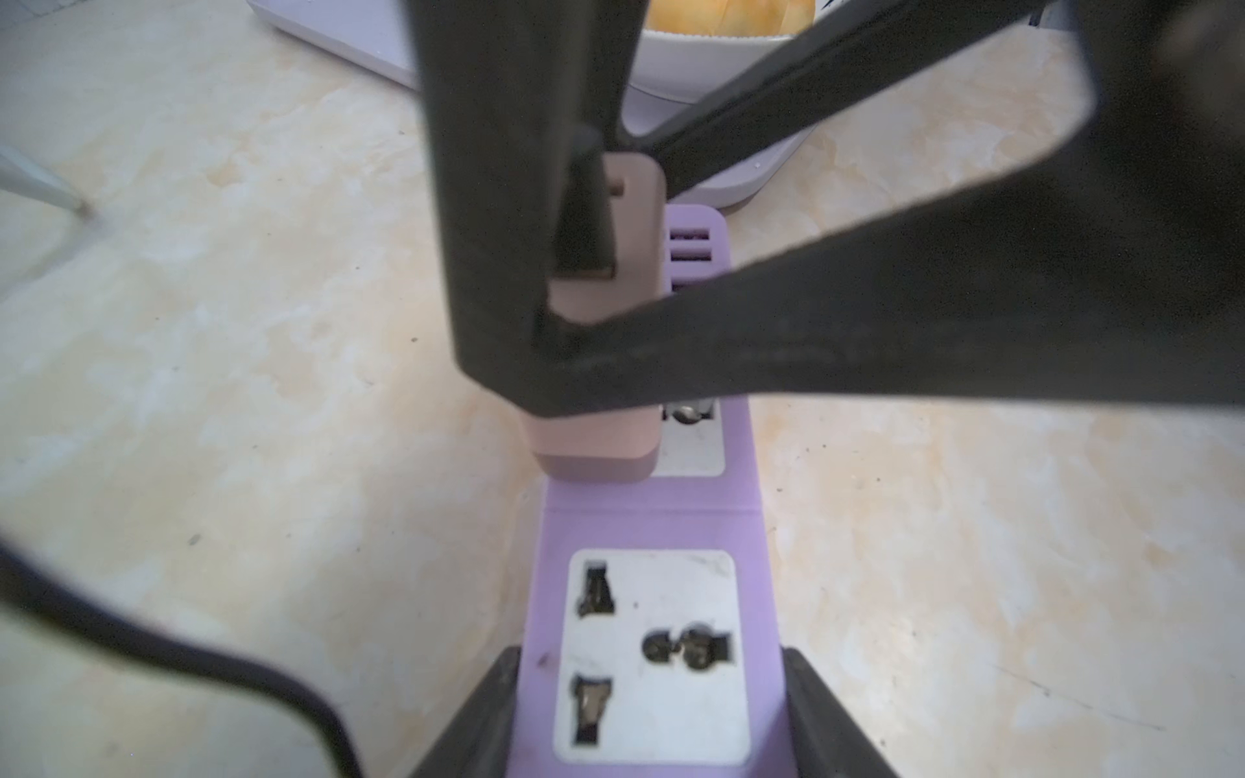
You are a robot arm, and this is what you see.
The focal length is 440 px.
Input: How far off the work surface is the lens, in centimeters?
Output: 11.7 centimetres
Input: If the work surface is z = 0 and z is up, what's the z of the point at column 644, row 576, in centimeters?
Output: 3.2 centimetres
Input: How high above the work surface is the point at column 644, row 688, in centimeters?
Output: 3.2 centimetres
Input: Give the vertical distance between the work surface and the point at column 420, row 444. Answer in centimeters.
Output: 0.0 centimetres
